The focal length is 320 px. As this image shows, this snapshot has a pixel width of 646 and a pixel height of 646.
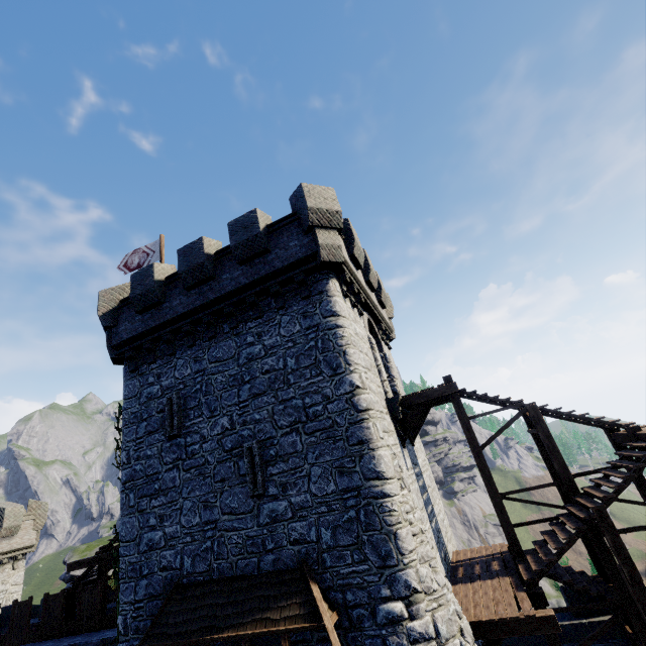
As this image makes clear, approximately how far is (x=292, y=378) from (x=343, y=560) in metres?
5.07

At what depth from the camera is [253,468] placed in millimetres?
9977

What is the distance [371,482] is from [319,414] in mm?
2355

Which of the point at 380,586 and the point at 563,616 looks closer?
the point at 380,586

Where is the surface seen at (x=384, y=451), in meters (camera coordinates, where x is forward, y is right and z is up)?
(9.01, 1.70, -3.59)

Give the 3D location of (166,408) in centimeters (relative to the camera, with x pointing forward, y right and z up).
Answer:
(1184, -575, -313)

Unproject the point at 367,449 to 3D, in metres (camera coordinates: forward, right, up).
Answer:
(8.90, 1.24, -3.49)

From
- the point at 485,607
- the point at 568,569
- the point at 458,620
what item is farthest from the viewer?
the point at 568,569

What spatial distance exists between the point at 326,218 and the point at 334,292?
8.72ft

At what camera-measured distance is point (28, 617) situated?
1445 centimetres

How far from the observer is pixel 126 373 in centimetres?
1345

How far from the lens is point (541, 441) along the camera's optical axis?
1228cm

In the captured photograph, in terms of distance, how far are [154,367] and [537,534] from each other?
4014 inches

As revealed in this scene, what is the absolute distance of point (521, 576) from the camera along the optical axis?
994 centimetres

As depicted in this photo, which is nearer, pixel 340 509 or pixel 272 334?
pixel 340 509

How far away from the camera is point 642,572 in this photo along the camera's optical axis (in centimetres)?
6719

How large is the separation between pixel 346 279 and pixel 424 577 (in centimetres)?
884

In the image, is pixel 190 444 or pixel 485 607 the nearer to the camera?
pixel 485 607

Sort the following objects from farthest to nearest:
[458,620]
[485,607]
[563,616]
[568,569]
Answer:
1. [563,616]
2. [568,569]
3. [485,607]
4. [458,620]

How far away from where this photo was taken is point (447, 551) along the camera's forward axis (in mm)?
12336

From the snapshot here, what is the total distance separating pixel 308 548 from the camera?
870 cm

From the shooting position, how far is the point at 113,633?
41.1ft

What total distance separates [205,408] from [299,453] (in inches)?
157
